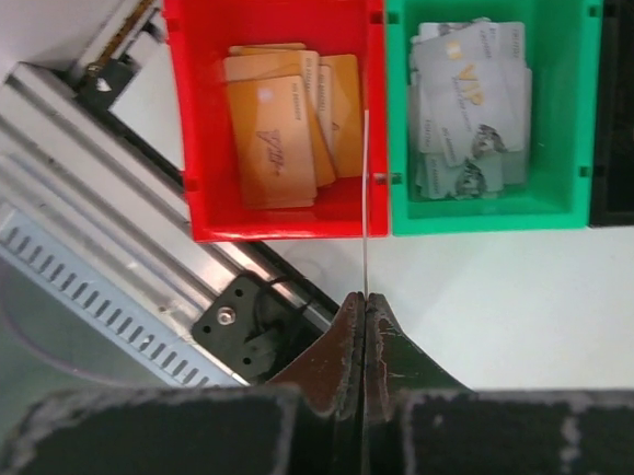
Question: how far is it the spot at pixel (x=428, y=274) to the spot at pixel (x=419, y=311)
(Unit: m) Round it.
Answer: 0.03 m

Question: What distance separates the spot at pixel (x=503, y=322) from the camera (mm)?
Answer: 367 mm

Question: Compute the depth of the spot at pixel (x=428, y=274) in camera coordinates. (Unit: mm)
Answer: 365 mm

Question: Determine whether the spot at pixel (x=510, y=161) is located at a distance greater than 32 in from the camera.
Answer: no

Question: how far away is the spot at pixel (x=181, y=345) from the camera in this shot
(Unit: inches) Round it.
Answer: 16 in

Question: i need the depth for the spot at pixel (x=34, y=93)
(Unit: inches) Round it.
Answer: 15 in

